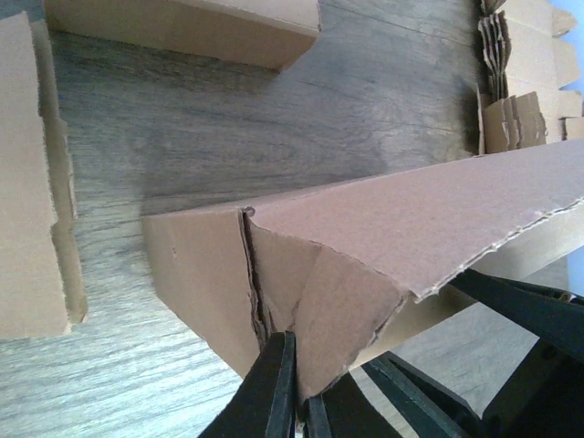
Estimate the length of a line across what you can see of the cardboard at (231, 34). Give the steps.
Actual span ≈ 16.6 cm
Edge pixels: (84, 34), (317, 34)
Span in the image = 317 - 84 = 233 px
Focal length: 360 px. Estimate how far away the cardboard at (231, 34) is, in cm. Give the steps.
Depth = focal length * actual span / span in the image = 360 * 16.6 / 233 = 25.6 cm
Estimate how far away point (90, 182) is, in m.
0.241
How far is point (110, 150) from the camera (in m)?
0.249
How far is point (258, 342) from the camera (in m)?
0.111
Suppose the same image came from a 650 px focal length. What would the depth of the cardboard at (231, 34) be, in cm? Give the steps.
Depth = focal length * actual span / span in the image = 650 * 16.6 / 233 = 46.3 cm
